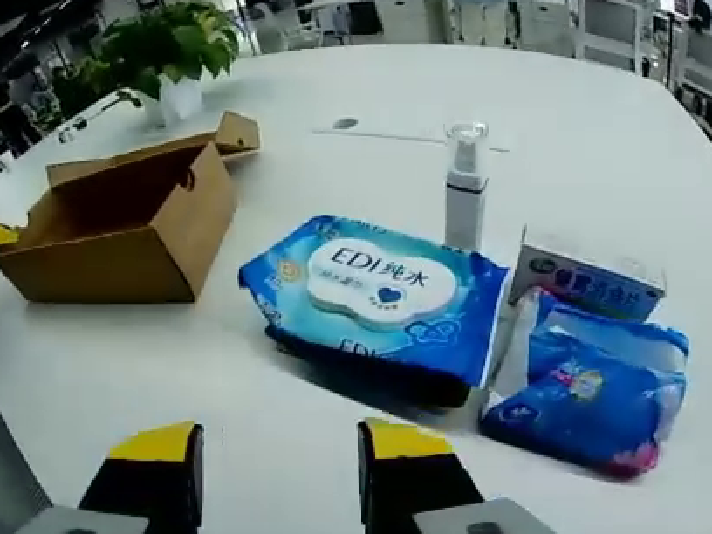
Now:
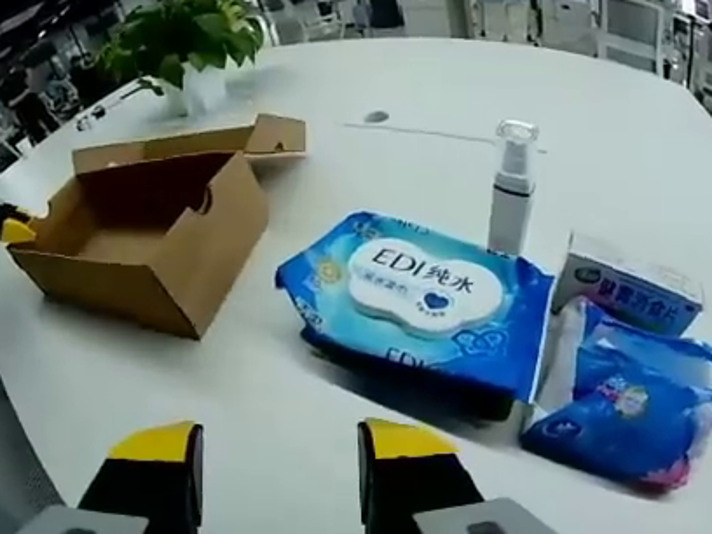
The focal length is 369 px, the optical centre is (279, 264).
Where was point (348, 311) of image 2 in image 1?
[305, 307]
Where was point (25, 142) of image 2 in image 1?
[8, 154]
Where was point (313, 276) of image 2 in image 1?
[274, 275]
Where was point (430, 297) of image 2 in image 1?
[383, 291]
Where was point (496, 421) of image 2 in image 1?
[453, 407]
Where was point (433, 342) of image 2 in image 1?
[385, 333]
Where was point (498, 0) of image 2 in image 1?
[476, 5]
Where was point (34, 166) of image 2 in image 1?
[15, 178]
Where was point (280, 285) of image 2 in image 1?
[242, 284]
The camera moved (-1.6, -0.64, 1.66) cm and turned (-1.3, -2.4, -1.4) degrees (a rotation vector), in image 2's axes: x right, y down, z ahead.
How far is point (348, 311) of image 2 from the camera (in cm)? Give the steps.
In image 1: (305, 307)
Lens distortion: small
Without the rotation = (305, 307) rotated by (1.3, 2.4, 1.4) degrees = (320, 299)
Shift in x = 320 - 348 = -28 px
Pixels from centre = 320 - 279 = 41 px
Depth = (focal length × move right - pixels from centre × move ahead) / shift = (369 × (-1.6) - 41 × 1.66) / (-28) = (-590.4 - 68.06) / (-28) = -658.46 / (-28) = 23.5 cm
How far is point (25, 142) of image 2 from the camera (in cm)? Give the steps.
In image 1: (8, 154)
Lens distortion: too large to triangulate
Estimated depth ≈ 126.6 cm
